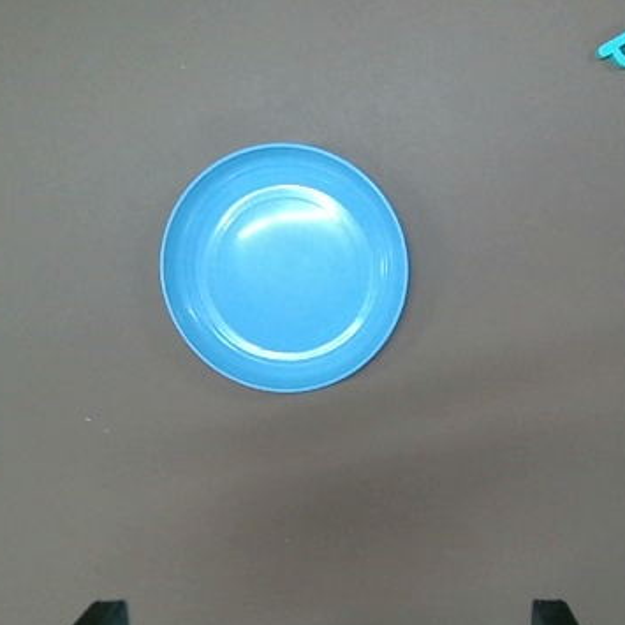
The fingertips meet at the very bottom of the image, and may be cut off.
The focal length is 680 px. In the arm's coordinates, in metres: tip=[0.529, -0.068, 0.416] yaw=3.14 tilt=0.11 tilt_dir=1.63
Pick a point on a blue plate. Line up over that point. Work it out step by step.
Blue plate: pixel (286, 261)
Going straight down, the gripper lands at: (358, 335)
Error right in the image ~ -0.059 m
Error up in the image ~ 0.062 m
Image right, in the arm's axes = (cos(yaw), sin(yaw)) = (cos(3.14), sin(3.14)) = (-1.000, 0.002)
Image up, in the arm's axes = (-sin(yaw), cos(yaw)) = (-0.002, -1.000)
Move = error right * image right + error up * image up = -0.059 * (-1.000, 0.002) + 0.062 * (-0.002, -1.000) = (0.059, -0.062) m
Goal = tip + move = (0.529, -0.068) + (0.059, -0.062) = (0.588, -0.130) m
Length of the move = sqrt(0.059**2 + (-0.062)**2) = 0.086 m
Lined up before moving (within 0.02 m)? 0.086 >= 0.02, so no
